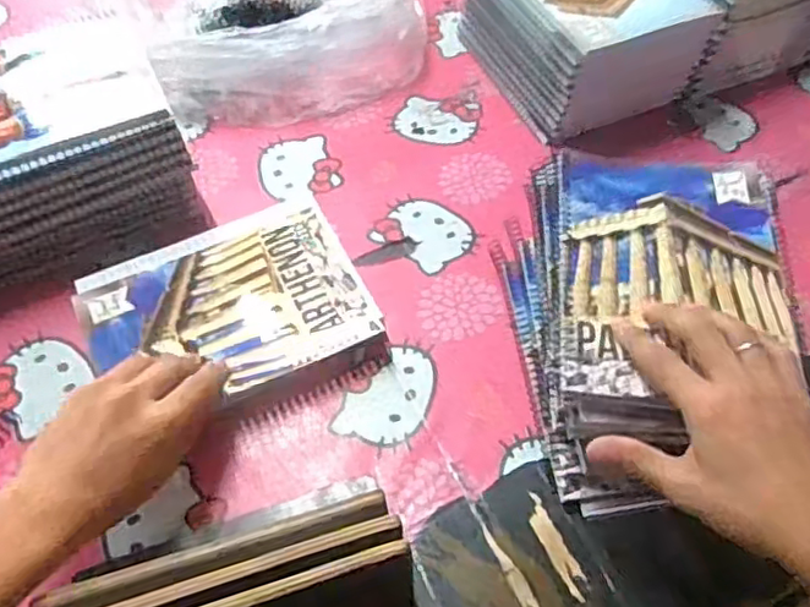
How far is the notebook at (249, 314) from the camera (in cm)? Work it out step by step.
Endpoints: (93, 370), (357, 272)
Actual size ≈ 21.8 cm
Size in the image = sqrt((357 - 93)^2 + (370 - 272)^2) = 282 px
Focal length ≈ 740 px
Distance from the camera = focal length * actual size / size in the image = 740 * 21.8 / 282 = 57.2 cm
